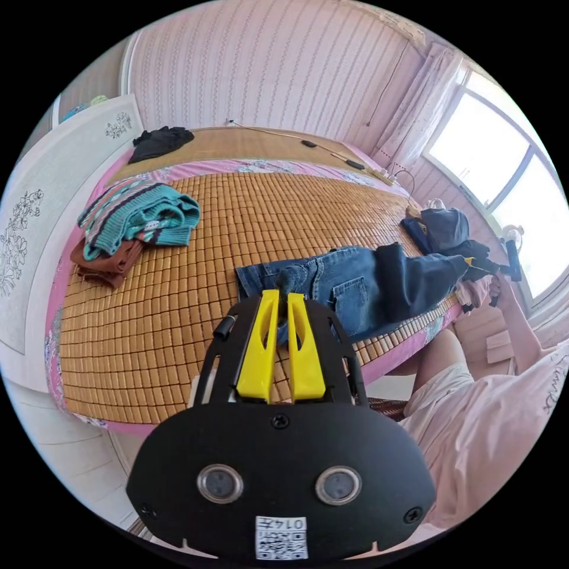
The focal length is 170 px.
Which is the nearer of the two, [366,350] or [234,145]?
[366,350]

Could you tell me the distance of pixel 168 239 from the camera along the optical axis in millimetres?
381

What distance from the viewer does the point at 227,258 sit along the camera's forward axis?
42.8cm

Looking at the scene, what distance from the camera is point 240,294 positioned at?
384mm

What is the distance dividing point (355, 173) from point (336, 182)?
34.8 centimetres

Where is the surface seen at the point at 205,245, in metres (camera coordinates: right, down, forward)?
(-0.227, -0.125, 0.428)

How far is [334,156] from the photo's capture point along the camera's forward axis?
1.029 metres

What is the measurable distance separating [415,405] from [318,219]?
72.3 cm

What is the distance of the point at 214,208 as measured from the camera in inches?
19.70

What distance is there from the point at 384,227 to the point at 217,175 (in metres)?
0.819

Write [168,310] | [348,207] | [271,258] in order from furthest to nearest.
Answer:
[348,207] → [271,258] → [168,310]

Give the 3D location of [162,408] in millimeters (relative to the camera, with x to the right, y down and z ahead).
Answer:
(-260, 246, 237)

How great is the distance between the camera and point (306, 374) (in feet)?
0.221

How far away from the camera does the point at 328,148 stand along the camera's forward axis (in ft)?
3.657

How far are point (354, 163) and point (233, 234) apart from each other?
1203 mm

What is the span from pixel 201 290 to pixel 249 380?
0.361 metres

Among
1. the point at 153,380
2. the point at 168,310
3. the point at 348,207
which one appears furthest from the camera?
the point at 348,207

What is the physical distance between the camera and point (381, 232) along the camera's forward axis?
0.663 m

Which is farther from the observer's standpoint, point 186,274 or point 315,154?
point 315,154

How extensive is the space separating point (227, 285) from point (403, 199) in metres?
1.378

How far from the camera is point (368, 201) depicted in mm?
777

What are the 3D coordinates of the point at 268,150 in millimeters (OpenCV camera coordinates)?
(-116, -899, 846)

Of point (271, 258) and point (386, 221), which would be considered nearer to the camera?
point (271, 258)
